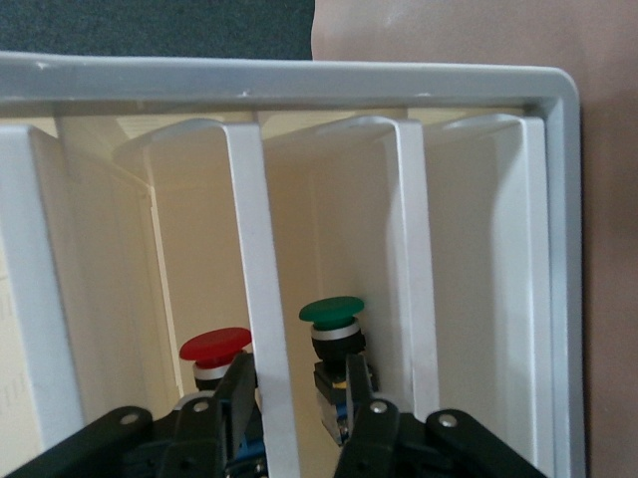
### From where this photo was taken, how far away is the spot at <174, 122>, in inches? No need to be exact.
6 inches

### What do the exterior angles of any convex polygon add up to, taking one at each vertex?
They always add up to 360 degrees.

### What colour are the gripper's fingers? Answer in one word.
Black

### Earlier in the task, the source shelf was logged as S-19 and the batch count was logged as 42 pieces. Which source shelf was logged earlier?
Shelf S-19

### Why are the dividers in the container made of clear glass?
They aren't clear glass; the dividers are opaque and whitish.

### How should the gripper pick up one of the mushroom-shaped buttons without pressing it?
Grip it from the sides of its body and avoid pushing down on the cap.

